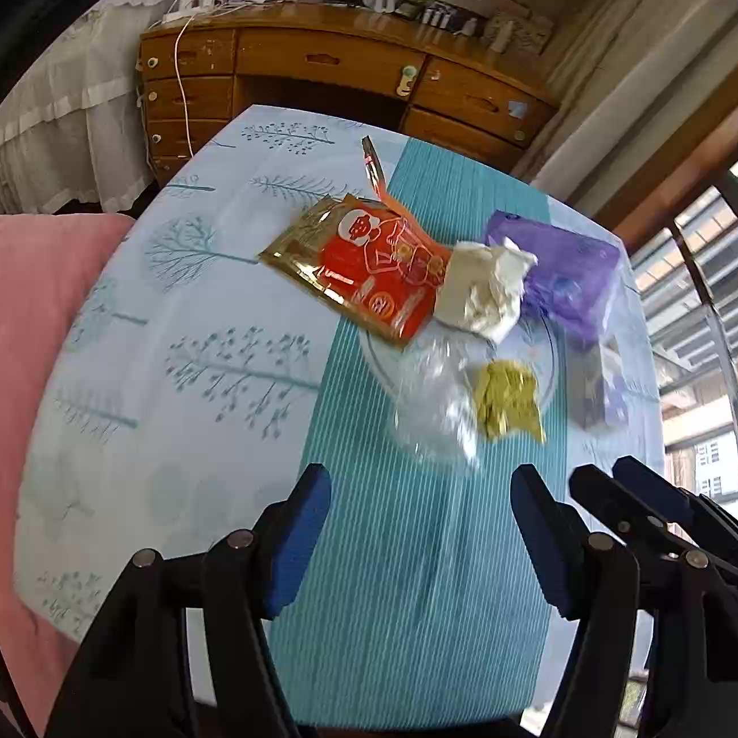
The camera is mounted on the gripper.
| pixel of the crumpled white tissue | x=486, y=288 |
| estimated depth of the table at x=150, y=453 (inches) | 7.5 |
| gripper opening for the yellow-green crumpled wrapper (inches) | 1.9 |
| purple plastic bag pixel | x=561, y=271 |
